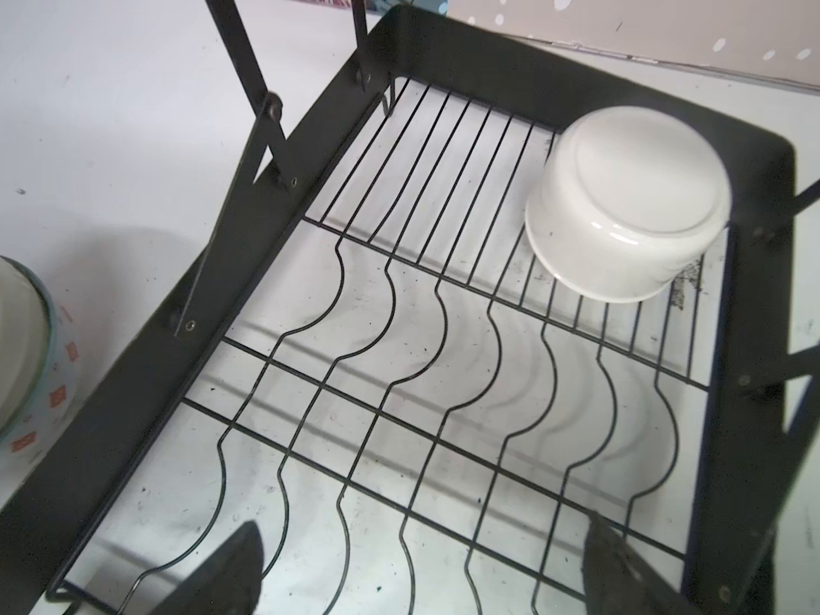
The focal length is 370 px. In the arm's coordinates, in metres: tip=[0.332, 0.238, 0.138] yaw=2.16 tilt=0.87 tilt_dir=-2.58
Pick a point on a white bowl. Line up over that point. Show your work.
White bowl: at (627, 201)
Spot straight below the gripper: (414, 517)
Offset right in the image ≈ 0.113 m
Offset up in the image ≈ 0.147 m
Image right, in the arm's axes = (cos(yaw), sin(yaw)) = (cos(2.16), sin(2.16)) = (-0.556, 0.831)
Image up, in the arm's axes = (-sin(yaw), cos(yaw)) = (-0.831, -0.556)
Move = offset right × image right + offset up × image up = 0.113 × (-0.556, 0.831) + 0.147 × (-0.831, -0.556) = (-0.185, 0.012) m
Target = tip + move = (0.332, 0.238) + (-0.185, 0.012) = (0.147, 0.250) m
Length of the move = √((-0.185)² + 0.012²) = 0.185 m
Lined up before moving (within 0.02 m)? 0.185 ≥ 0.02, so no
